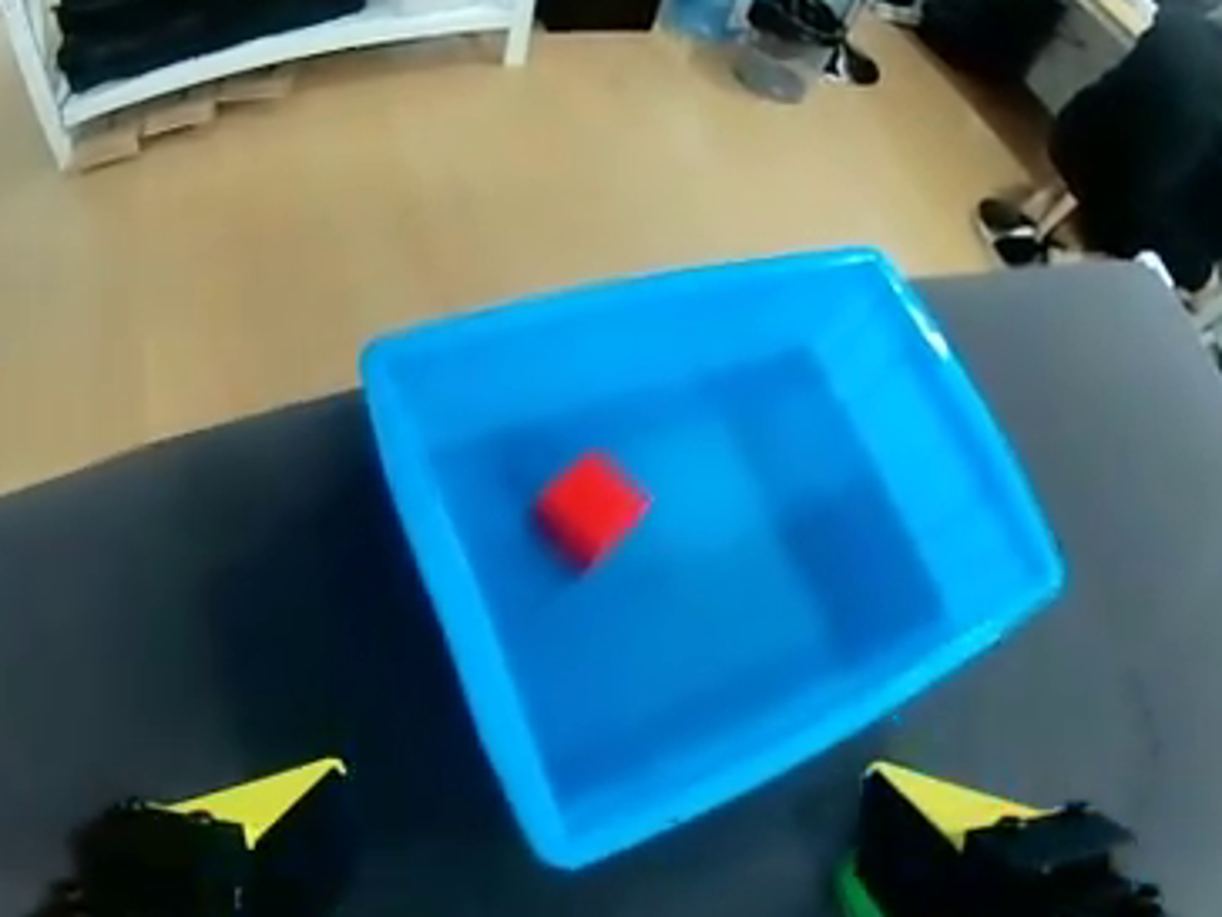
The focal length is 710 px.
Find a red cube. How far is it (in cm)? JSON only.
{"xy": [589, 508], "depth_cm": 24.6}
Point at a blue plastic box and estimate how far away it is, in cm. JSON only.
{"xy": [844, 542], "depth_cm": 30.0}
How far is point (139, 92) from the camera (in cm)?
104.5
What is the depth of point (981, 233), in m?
1.602
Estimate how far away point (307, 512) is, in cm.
26.0
